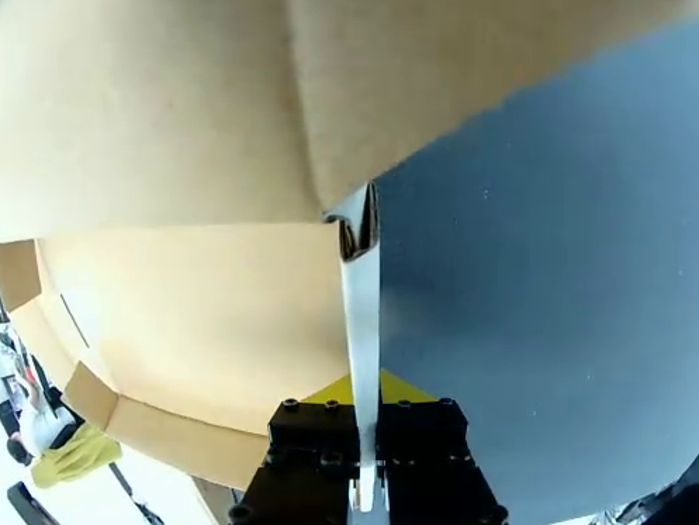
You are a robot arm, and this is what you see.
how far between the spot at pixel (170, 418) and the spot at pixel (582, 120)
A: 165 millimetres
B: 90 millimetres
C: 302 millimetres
C
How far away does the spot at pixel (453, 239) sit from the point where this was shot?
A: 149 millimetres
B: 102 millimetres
A
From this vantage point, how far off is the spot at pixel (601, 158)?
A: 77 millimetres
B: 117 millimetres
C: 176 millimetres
B
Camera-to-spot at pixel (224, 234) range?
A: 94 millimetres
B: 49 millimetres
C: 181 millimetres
A
